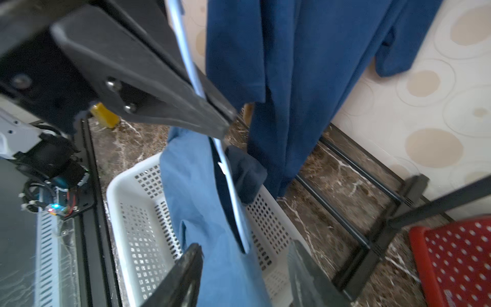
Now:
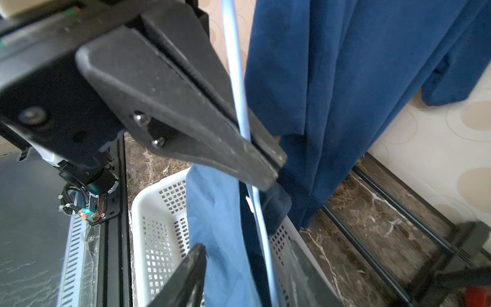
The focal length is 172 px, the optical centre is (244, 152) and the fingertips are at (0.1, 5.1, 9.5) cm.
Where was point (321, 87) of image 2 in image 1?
[281, 55]
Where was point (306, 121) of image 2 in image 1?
[267, 89]
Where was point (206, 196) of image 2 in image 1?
[182, 172]
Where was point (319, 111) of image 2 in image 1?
[282, 79]
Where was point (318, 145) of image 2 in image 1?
[285, 116]
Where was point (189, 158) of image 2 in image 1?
[158, 120]
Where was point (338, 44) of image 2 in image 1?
[293, 11]
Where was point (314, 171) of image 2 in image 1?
[285, 143]
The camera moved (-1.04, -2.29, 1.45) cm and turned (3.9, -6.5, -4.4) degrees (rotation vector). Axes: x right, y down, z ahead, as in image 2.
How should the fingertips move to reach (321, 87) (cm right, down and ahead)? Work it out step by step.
Match in image 1: (281, 55)
Lens distortion: small, but non-square pixels can throw off triangulation
Depth: about 19.3 cm
Right of the camera: about 8.7 cm
Down from the camera: about -6.8 cm
From the fingertips = (right, down, depth) - fingertips = (8.7, -6.8, 19.3) - (0.1, 5.1, 9.5) = (8.6, -11.9, 9.8) cm
Would closing now pinch that exact spot? no
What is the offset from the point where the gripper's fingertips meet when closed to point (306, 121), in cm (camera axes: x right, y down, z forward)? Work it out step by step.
Match in image 1: (267, 89)
Lens distortion: small, but non-square pixels can throw off triangulation
Depth: about 22.2 cm
Right of the camera: about 8.0 cm
Down from the camera: about -3.7 cm
From the fingertips = (right, down, depth) - fingertips = (8.0, -3.7, 22.2) - (0.1, 5.1, 9.5) = (7.9, -8.8, 12.7) cm
Would closing now pinch that exact spot? no
